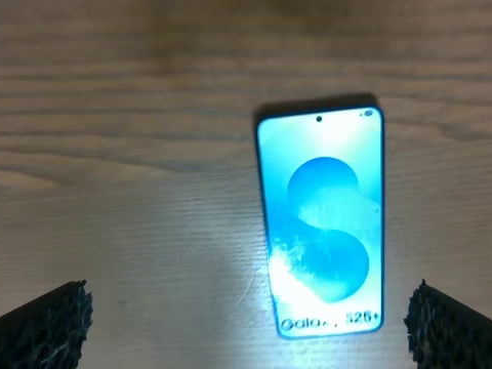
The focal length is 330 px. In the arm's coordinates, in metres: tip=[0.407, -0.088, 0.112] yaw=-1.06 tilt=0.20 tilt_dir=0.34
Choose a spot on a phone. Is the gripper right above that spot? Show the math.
Phone: pixel (318, 134)
Where the gripper would land: (243, 188)
Error right in the image ≈ 0.043 m
Error up in the image ≈ 0.036 m
Image right, in the arm's axes = (cos(yaw), sin(yaw)) = (cos(-1.06), sin(-1.06)) = (0.489, -0.872)
Image up, in the arm's axes = (-sin(yaw), cos(yaw)) = (0.872, 0.489)
Move = error right × image right + error up × image up = 0.043 × (0.489, -0.872) + 0.036 × (0.872, 0.489) = (0.052, -0.020) m
Goal = tip + move = (0.407, -0.088) + (0.052, -0.020) = (0.459, -0.108) m
Length of the move = √(0.052² + (-0.020)²) = 0.056 m
Lined up (within 0.02 m)? 0.056 ≥ 0.02, so no
